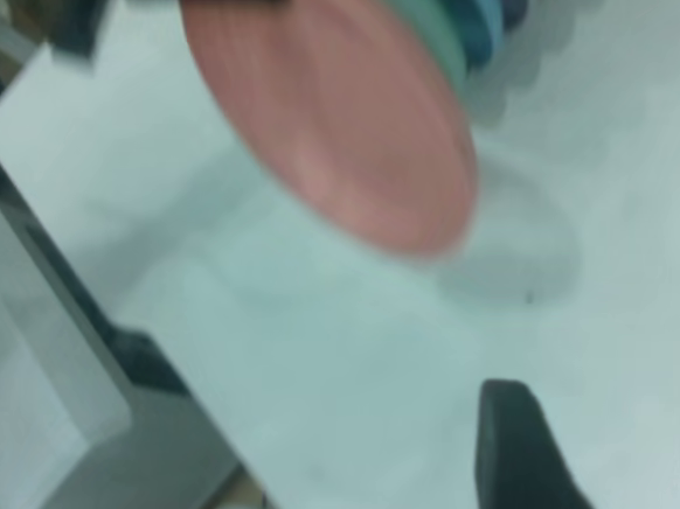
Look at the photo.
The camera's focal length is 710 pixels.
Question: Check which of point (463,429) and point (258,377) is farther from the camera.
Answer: point (258,377)

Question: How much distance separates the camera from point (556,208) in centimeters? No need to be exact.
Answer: about 50 cm

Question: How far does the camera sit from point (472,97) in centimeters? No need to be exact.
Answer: about 56 cm

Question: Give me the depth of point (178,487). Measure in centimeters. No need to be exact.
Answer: about 109 cm

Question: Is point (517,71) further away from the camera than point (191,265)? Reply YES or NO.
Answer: NO

